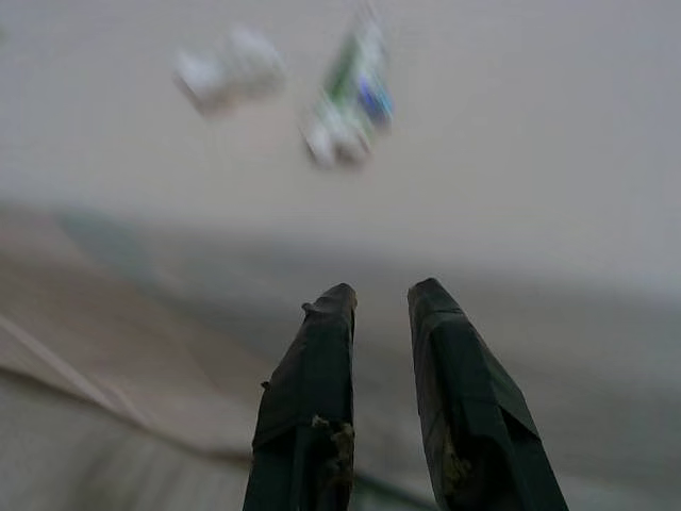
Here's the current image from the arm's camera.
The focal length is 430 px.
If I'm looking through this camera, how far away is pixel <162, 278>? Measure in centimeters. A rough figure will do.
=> It's about 25 cm away.
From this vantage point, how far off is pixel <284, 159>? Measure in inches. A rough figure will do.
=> The camera is 10 in from pixel <284, 159>.
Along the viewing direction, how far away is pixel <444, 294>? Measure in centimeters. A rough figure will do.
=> 9 cm from the camera.
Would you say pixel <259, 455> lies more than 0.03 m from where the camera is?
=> yes
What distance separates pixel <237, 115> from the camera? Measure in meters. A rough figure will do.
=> Looks like 0.30 m.
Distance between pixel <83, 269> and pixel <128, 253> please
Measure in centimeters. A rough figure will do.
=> Roughly 4 cm.
